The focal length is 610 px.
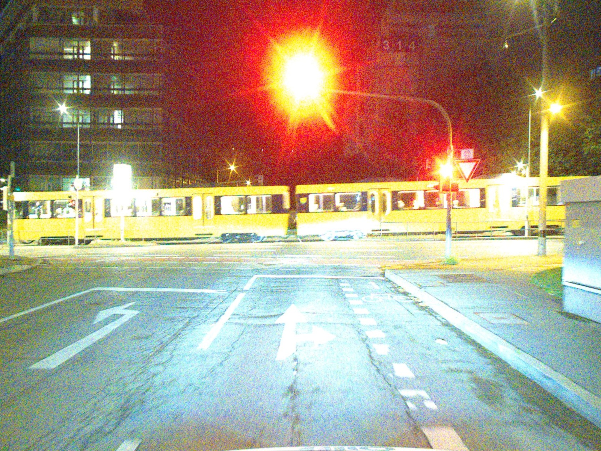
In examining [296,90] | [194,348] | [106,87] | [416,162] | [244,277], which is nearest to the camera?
[194,348]

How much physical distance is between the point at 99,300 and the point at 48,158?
216 ft

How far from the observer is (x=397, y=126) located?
214ft

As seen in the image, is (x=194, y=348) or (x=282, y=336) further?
(x=282, y=336)

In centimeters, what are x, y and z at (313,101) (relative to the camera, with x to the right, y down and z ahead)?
(42, -390, 2005)

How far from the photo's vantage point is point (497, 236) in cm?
3630

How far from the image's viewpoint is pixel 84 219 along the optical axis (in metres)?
42.1

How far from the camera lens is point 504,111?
6049cm

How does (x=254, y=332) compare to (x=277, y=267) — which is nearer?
(x=254, y=332)

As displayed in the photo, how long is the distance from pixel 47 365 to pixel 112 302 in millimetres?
4465

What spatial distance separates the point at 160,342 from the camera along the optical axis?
7.28 meters

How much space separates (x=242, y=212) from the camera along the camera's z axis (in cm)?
3849

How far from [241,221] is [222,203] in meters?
3.20

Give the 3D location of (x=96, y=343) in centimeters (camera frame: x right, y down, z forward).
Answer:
(-238, 131, 714)

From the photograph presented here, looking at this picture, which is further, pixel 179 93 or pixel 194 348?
pixel 179 93

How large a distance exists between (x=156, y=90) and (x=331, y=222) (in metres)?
40.4

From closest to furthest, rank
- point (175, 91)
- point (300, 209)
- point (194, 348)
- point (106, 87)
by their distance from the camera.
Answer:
point (194, 348) < point (300, 209) < point (106, 87) < point (175, 91)

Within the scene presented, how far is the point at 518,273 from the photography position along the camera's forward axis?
14380mm

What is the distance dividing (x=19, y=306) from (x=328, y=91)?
12.9m

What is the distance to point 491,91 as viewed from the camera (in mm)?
62189

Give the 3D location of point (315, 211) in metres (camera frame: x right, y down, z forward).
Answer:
(0.94, -0.85, 38.08)

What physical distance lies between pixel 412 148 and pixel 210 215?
36.1m

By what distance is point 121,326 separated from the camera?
8.31m
